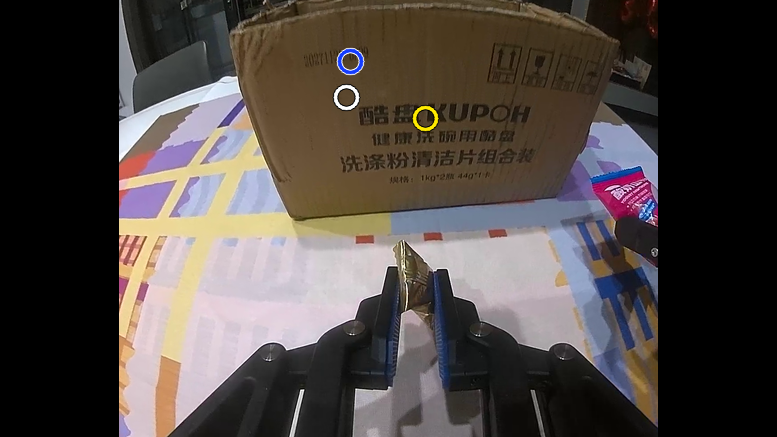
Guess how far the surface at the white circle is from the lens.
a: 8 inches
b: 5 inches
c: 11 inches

b

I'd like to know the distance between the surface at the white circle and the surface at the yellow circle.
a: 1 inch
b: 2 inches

b

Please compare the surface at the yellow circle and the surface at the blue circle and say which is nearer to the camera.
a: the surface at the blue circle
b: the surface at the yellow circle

a

